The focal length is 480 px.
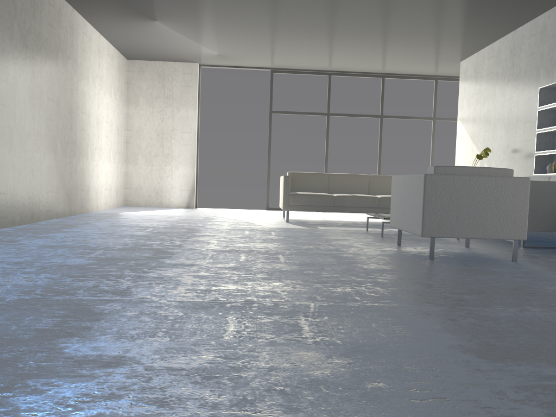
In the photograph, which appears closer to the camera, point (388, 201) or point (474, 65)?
point (388, 201)

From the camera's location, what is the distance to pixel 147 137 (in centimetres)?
828

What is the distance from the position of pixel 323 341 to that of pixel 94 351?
2.24 feet

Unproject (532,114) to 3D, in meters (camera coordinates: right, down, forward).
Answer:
(2.94, -1.08, 5.57)

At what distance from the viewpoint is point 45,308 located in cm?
179

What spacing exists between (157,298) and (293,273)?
89 centimetres

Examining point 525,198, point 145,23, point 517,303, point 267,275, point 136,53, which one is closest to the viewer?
point 517,303

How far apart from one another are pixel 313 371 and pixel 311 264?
1.69m

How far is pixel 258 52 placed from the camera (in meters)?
7.44

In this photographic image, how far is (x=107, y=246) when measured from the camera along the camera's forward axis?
3451 millimetres

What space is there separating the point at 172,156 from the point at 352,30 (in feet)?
12.3

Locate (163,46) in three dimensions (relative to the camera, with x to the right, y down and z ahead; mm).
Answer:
(-1731, -2455, 7293)

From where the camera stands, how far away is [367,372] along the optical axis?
1.28 meters

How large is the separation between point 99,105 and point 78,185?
4.51 ft

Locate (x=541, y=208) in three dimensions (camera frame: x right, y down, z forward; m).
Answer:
(2.28, 0.00, 4.16)

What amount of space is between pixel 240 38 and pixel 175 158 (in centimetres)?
251

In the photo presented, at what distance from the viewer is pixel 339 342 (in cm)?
151

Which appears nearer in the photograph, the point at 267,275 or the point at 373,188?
the point at 267,275

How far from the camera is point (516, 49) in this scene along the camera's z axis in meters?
5.95

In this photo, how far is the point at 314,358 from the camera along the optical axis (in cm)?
137

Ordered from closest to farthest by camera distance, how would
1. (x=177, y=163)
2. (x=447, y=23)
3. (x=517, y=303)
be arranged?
(x=517, y=303) → (x=447, y=23) → (x=177, y=163)

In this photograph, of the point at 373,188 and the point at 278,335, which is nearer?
the point at 278,335

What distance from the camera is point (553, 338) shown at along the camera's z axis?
5.36ft
